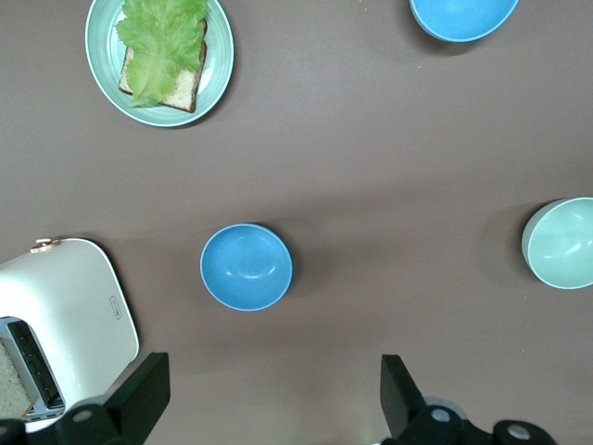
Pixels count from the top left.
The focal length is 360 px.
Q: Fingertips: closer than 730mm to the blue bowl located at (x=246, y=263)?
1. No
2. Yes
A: 2.
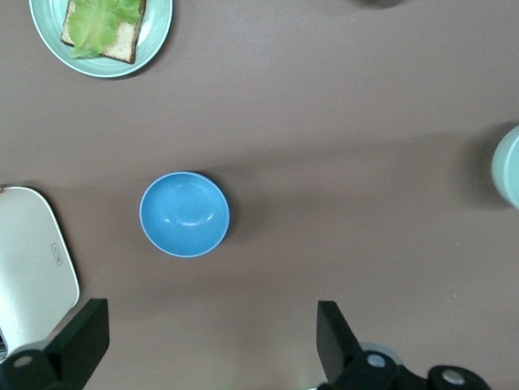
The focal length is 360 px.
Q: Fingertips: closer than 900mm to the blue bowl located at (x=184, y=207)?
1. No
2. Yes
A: 2.
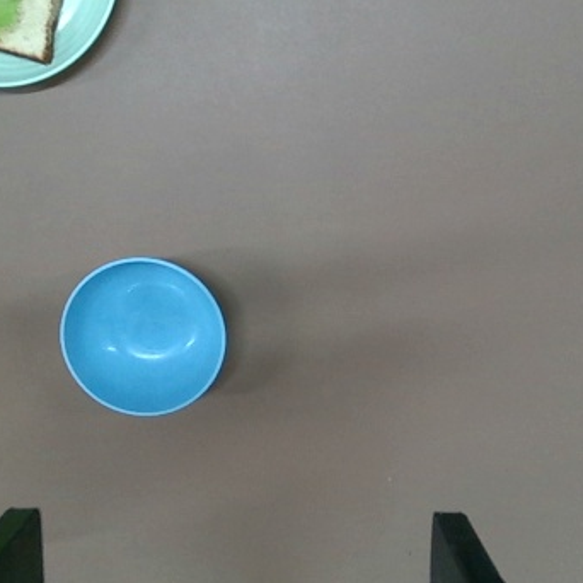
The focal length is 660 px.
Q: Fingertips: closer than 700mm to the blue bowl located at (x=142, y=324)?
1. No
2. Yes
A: 2.
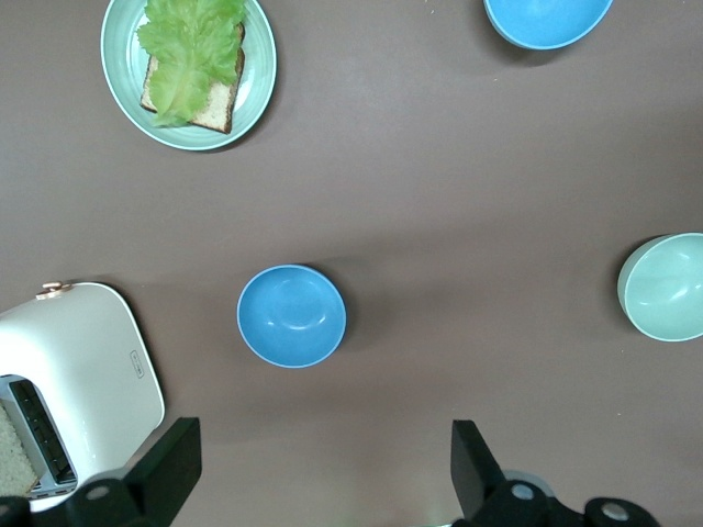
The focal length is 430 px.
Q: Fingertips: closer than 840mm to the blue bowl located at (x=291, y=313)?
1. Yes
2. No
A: 1.
